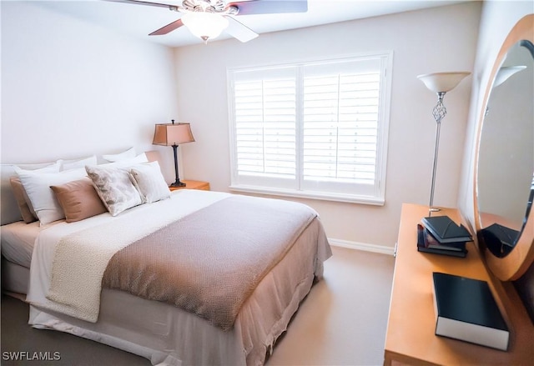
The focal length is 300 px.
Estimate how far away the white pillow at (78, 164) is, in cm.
279.4
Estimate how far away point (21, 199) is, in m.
2.35
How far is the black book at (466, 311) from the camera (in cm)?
96.7
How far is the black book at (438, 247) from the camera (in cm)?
154.7
